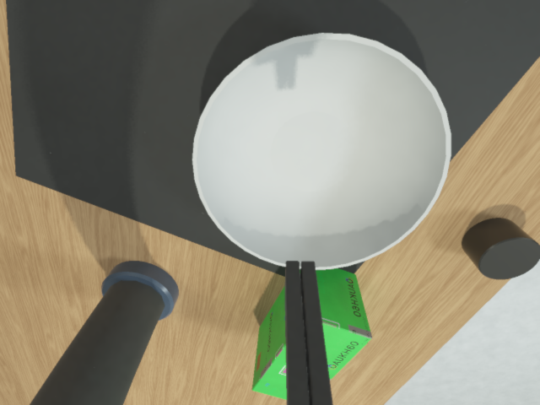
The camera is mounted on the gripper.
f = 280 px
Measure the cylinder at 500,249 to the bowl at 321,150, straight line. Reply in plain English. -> The distance is about 18.5 cm.
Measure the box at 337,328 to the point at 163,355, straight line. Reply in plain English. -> The distance is about 32.6 cm.
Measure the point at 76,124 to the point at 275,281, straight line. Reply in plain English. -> The distance is about 26.2 cm.
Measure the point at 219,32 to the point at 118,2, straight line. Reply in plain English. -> The distance is about 7.5 cm.
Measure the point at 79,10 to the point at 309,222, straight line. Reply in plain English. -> The distance is about 25.1 cm.
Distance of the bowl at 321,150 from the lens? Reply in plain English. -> The bowl at 321,150 sits about 24.7 cm away.
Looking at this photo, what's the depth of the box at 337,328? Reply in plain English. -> I'd say 25.2 cm.
